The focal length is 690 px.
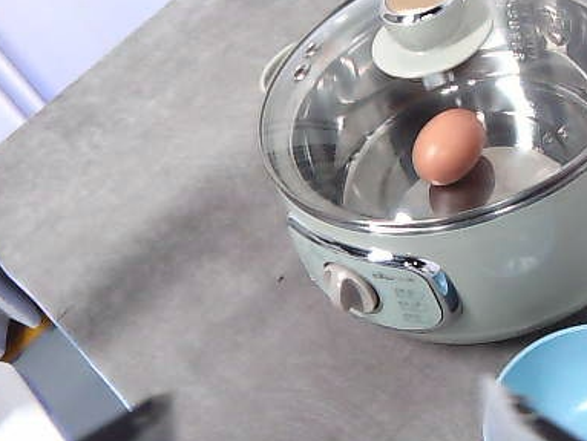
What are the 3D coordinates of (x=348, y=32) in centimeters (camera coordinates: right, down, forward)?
(3.8, -12.7, 48.1)

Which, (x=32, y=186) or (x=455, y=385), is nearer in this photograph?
(x=455, y=385)

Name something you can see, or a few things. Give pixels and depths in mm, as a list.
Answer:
- lid [423, 9]: 376 mm

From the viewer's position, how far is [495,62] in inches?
19.09

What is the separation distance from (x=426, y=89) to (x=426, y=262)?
178mm

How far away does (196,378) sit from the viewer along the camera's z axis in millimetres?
522

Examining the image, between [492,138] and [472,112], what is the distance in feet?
0.170

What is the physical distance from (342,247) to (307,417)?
14.2cm

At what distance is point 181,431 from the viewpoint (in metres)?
0.496

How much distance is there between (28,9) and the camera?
57.43 inches

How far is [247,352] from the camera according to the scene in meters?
0.519

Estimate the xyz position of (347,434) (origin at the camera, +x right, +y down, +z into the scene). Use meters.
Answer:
(0.035, 0.140, 0.443)

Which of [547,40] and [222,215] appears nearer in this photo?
[547,40]

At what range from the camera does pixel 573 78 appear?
0.453m

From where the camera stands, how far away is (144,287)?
610 mm

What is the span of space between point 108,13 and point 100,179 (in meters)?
0.920

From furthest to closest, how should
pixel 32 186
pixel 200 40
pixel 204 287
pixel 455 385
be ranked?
pixel 200 40, pixel 32 186, pixel 204 287, pixel 455 385

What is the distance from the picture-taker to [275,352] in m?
0.509
